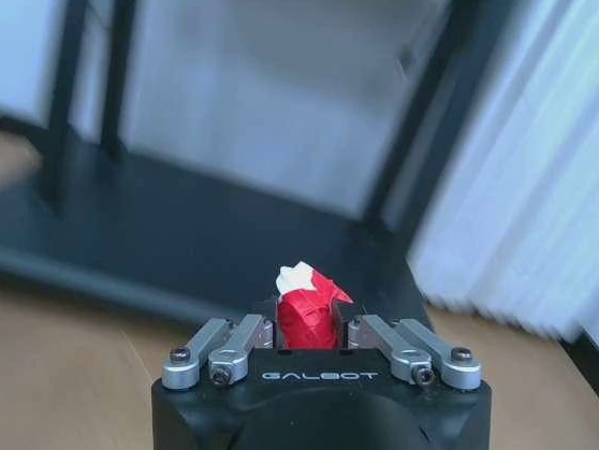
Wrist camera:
Relative to the camera, point [590, 352] sits at a depth of 86.4cm.
In this image, the depth of point [177, 149] is roughly 89.2cm.
The distance from the camera to point [44, 55] is 82.2cm.
The distance from the camera to point [10, 31] comes out to 81.3cm.
Point [184, 84] sits 83.2cm from the camera.
From the lens, point [189, 17] is about 77.9cm away.
